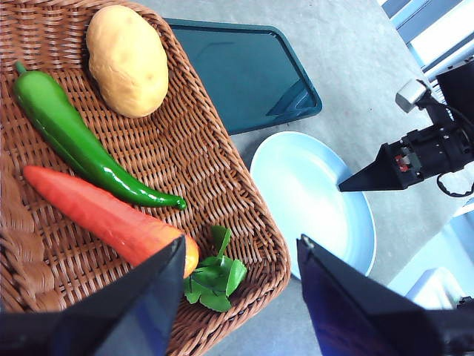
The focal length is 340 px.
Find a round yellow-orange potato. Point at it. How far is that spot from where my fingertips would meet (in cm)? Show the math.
Where the fingertips would meet: at (245, 259), depth: about 12.3 cm
Round yellow-orange potato: at (127, 59), depth: about 27.7 cm
Forward = object depth - fingertip depth = 27.7 - 12.3 = 15.4 cm
Right of the fingertips: about -9.5 cm
Down from the fingertips: about -12.7 cm
Total distance = sqrt(forward^2 + right^2 + down^2) = sqrt(15.4^2 + (-9.5)^2 + (-12.7)^2) = 22.1 cm
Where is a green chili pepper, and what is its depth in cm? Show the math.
Location: (45, 103)
Edge pixels: (16, 80), (151, 205)
Span in the image = sqrt((151 - 16)^2 + (205 - 80)^2) = 184 px
Physical span: about 14.0 cm
Distance from the camera = focal length * physical span / span in the image = 340 * 14.0 / 184 = 25.9 cm
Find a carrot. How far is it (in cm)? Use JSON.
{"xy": [137, 235], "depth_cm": 24.4}
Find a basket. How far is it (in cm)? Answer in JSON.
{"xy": [178, 148], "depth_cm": 33.1}
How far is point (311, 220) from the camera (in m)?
0.414
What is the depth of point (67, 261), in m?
0.246
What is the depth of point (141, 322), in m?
0.055
